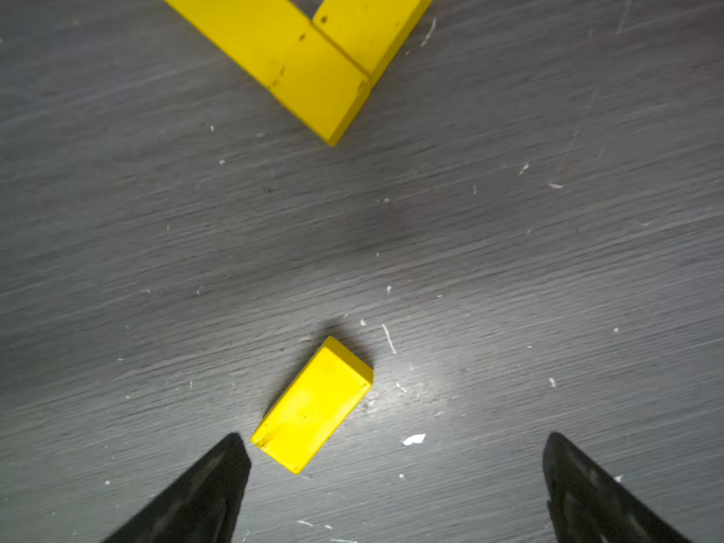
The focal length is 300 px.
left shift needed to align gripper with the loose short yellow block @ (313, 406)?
Yes.

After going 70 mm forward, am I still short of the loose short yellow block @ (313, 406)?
No.

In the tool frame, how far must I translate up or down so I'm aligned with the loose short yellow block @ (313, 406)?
Down by 31 mm.

